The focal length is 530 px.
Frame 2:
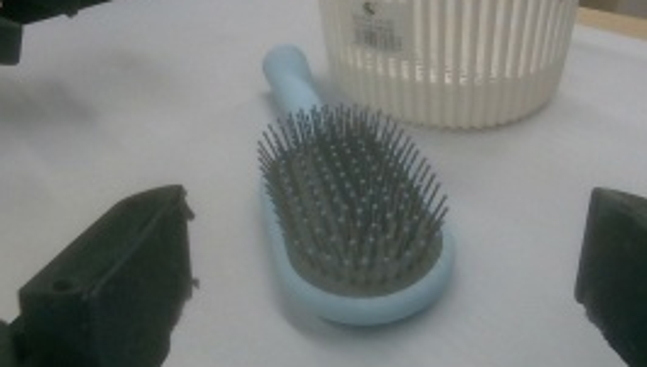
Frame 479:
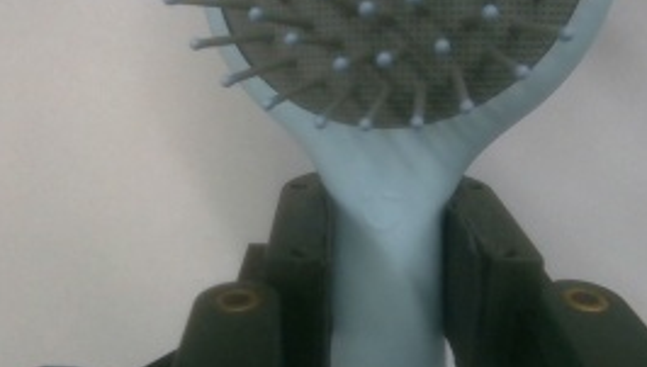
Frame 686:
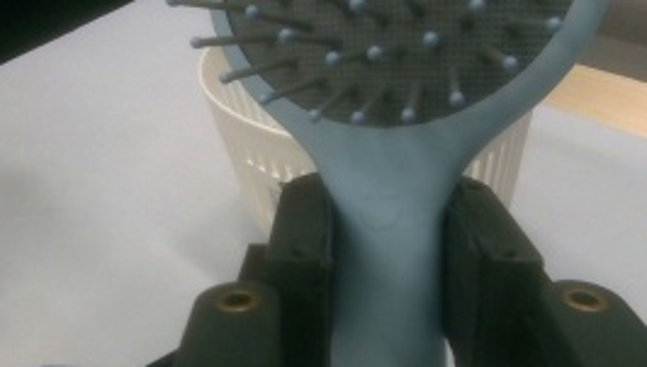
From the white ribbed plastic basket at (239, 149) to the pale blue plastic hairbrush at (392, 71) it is 161 millimetres.
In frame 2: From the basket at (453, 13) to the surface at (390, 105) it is 69 millimetres.
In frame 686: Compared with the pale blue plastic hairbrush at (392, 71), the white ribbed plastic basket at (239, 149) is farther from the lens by 153 millimetres.
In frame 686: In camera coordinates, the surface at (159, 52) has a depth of 495 millimetres.
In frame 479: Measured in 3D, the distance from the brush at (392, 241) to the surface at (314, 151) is 20 millimetres.
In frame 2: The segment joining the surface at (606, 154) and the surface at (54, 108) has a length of 358 millimetres.
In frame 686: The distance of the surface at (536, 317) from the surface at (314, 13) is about 56 millimetres.
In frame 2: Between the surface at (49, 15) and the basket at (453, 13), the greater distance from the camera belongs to the surface at (49, 15).
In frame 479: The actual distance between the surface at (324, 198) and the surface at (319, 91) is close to 19 millimetres.
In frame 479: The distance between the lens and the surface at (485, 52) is 81 millimetres.
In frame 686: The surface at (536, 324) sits 69 millimetres from the camera.
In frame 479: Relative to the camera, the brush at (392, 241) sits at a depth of 87 millimetres.
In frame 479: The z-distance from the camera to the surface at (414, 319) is 87 millimetres.
